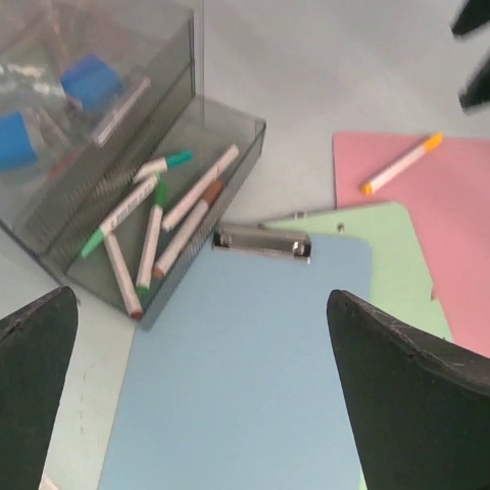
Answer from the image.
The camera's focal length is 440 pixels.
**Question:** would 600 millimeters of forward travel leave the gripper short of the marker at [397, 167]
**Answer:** No

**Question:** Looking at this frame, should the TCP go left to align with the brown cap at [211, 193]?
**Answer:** No

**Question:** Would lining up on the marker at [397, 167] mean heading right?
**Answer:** Yes

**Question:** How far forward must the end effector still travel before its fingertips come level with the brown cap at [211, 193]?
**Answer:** 25.7 centimeters

